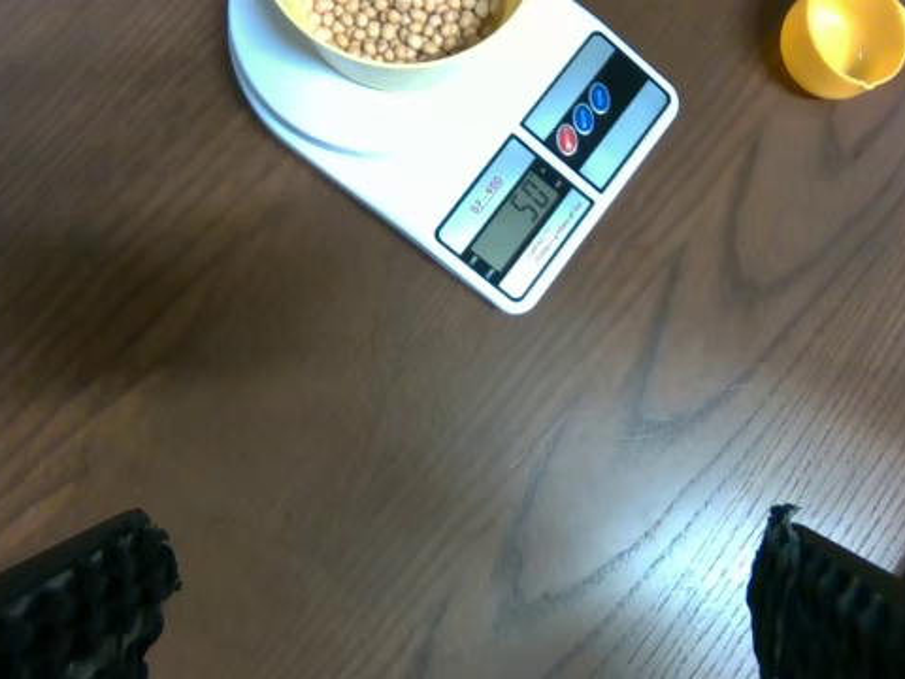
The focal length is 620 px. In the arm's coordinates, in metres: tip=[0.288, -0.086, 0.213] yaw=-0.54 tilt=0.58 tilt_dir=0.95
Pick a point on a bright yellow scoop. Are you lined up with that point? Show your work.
Bright yellow scoop: pixel (849, 38)
Going straight down, the gripper lands at: (441, 458)
Gap right in the image ≈ 0.222 m
Gap up in the image ≈ 0.232 m
Image right, in the arm's axes = (cos(yaw), sin(yaw)) = (cos(-0.54), sin(-0.54)) = (0.858, -0.514)
Image up, in the arm's axes = (-sin(yaw), cos(yaw)) = (0.514, 0.858)
Move = gap right · image right + gap up · image up = 0.222 · (0.858, -0.514) + 0.232 · (0.514, 0.858) = (0.310, 0.085) m
Goal = tip + move = (0.288, -0.086) + (0.310, 0.085) = (0.598, -0.001) m
Length of the move = √(0.310² + 0.085²) = 0.321 m
Lined up (within 0.02 m)? 0.321 ≥ 0.02, so no
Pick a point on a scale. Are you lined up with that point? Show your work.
Scale: pixel (489, 159)
Going straight down, the gripper lands at: (441, 458)
Gap right in the image ≈ 0.021 m
Gap up in the image ≈ 0.149 m
Image right, in the arm's axes = (cos(yaw), sin(yaw)) = (cos(-0.54), sin(-0.54)) = (0.858, -0.514)
Image up, in the arm's axes = (-sin(yaw), cos(yaw)) = (0.514, 0.858)
Move = gap right · image right + gap up · image up = 0.021 · (0.858, -0.514) + 0.149 · (0.514, 0.858) = (0.095, 0.117) m
Goal = tip + move = (0.288, -0.086) + (0.095, 0.117) = (0.383, 0.031) m
Length of the move = √(0.095² + 0.117²) = 0.151 m
Lined up (within 0.02 m)? 0.151 ≥ 0.02, so no
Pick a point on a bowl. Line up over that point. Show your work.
Bowl: pixel (389, 76)
Going straight down, the gripper lands at: (441, 458)
Gap right in the image ≈ -0.026 m
Gap up in the image ≈ 0.166 m
Image right, in the arm's axes = (cos(yaw), sin(yaw)) = (cos(-0.54), sin(-0.54)) = (0.858, -0.514)
Image up, in the arm's axes = (-sin(yaw), cos(yaw)) = (0.514, 0.858)
Move = gap right · image right + gap up · image up = -0.026 · (0.858, -0.514) + 0.166 · (0.514, 0.858) = (0.063, 0.156) m
Goal = tip + move = (0.288, -0.086) + (0.063, 0.156) = (0.351, 0.070) m
Length of the move = √(0.063² + 0.156²) = 0.168 m
Lined up before moving (within 0.02 m)? 0.168 ≥ 0.02, so no
